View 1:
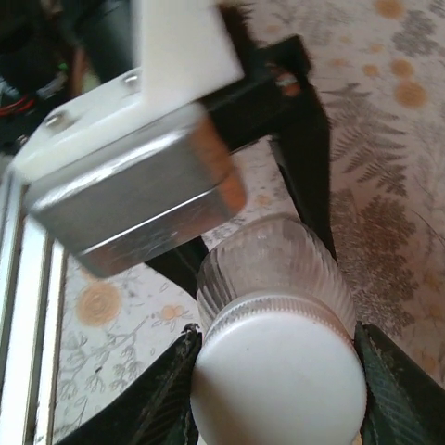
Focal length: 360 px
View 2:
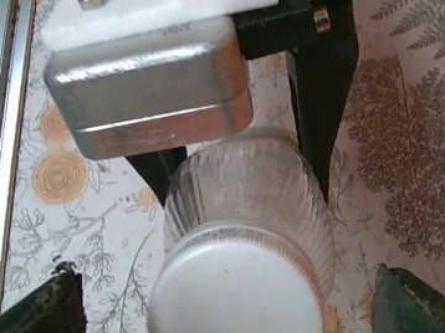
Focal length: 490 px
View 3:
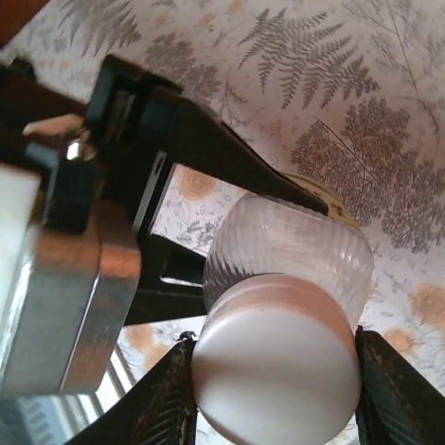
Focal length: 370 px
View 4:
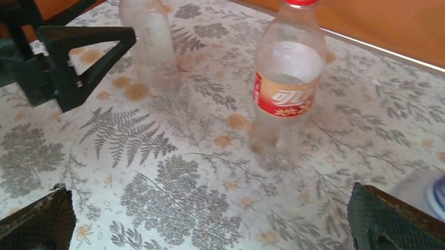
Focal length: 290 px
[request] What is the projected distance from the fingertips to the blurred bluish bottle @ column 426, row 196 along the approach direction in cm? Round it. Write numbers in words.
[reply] Six centimetres
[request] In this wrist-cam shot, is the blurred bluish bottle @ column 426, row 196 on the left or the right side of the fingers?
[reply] Right
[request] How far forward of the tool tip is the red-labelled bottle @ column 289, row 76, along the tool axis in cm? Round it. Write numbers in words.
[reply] Sixteen centimetres
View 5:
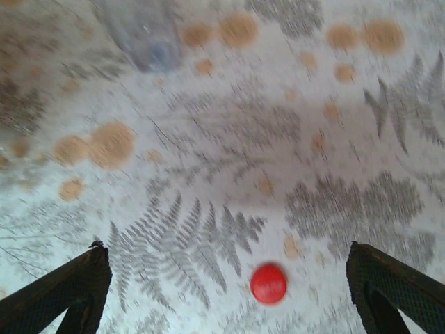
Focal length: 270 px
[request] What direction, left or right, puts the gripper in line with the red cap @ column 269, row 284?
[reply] Right
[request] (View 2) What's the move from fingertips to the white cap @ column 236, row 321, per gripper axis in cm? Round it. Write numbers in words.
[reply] Right zero centimetres, down one centimetre, forward zero centimetres
